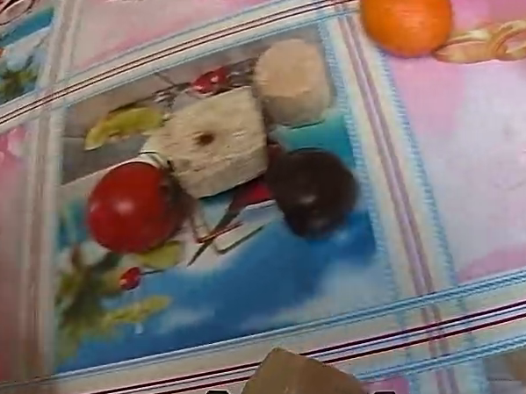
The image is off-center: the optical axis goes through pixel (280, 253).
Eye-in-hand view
where is the small pale beige chunk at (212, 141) relative to the camera? answer as x, y, z in cm, using x right, y forward, z up.
(-2.6, 16.4, 3.9)
